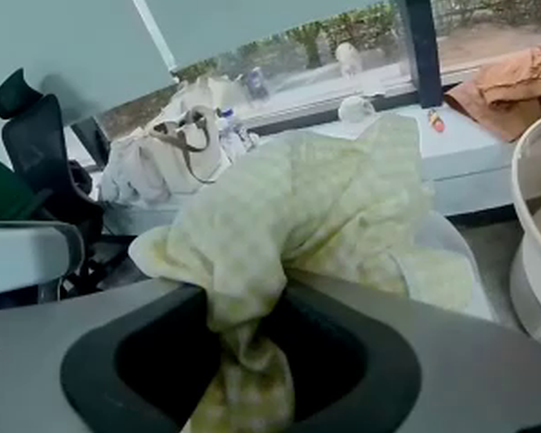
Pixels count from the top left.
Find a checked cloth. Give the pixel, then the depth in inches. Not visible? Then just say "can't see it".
(295, 209), 4.2 in

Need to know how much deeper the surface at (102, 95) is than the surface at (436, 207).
~5.6 in.

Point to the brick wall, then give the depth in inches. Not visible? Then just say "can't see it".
can't see it

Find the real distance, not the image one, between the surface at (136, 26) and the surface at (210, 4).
~12.1 in.

